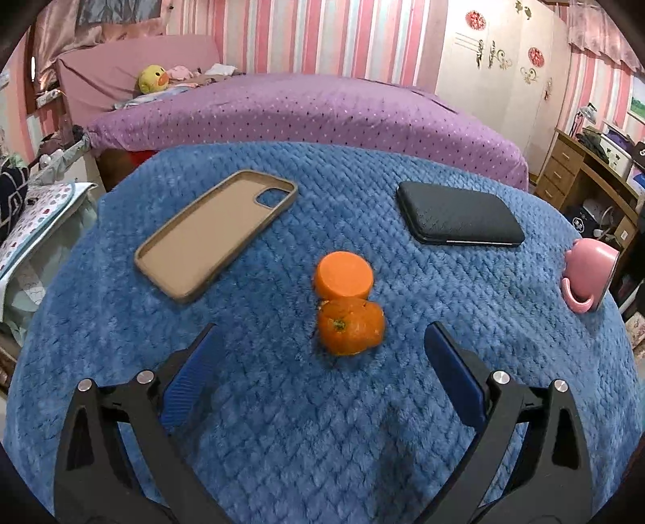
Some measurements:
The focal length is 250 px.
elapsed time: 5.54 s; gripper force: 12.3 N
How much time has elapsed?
The elapsed time is 5.54 s.

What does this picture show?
A robot gripper reaches over a quilted surface holding a phone case, a wallet, a round cap, a small citrus fruit and a mug, with a bedroom behind.

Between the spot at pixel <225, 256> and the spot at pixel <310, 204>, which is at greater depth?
the spot at pixel <310, 204>

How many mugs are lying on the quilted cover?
Just one

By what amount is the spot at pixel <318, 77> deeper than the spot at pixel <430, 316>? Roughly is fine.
1336 mm

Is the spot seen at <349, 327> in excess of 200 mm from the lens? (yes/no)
no

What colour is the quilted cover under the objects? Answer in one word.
Blue

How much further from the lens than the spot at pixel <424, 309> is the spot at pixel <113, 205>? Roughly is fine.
36 mm

